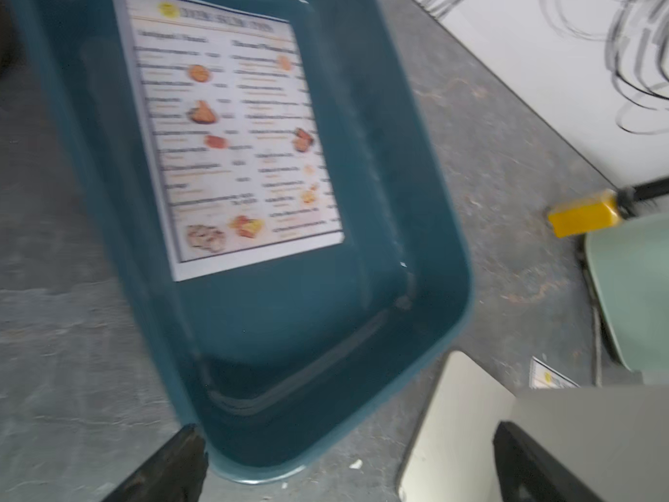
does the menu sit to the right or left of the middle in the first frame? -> left
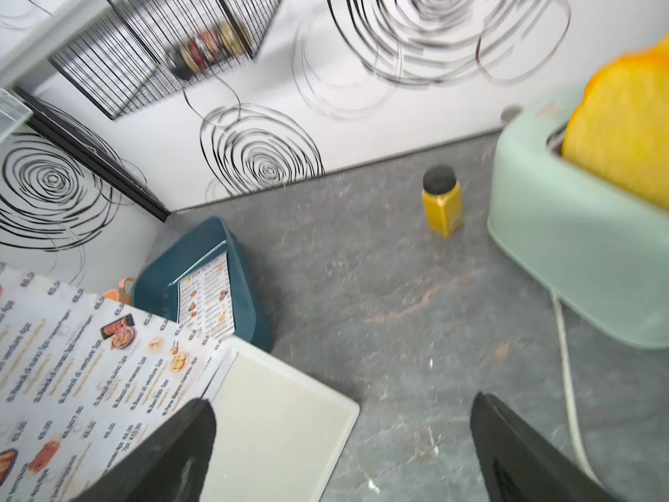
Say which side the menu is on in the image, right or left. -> left
